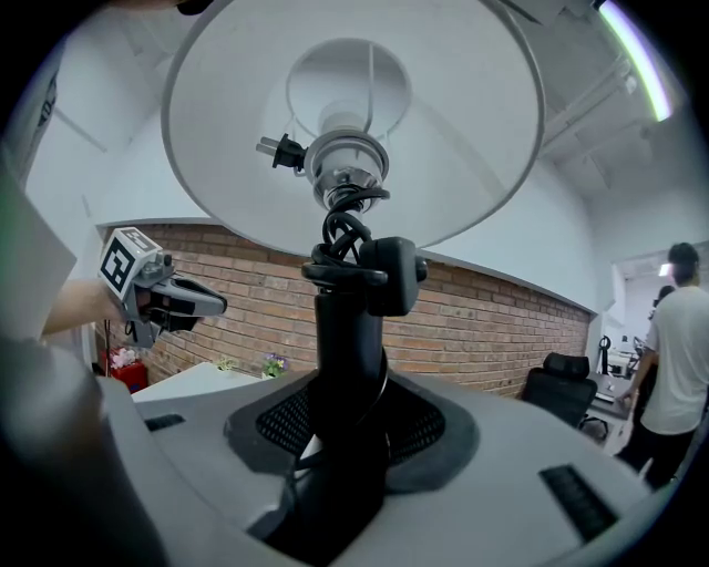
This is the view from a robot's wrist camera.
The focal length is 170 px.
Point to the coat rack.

not found

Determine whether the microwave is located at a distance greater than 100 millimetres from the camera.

microwave not visible

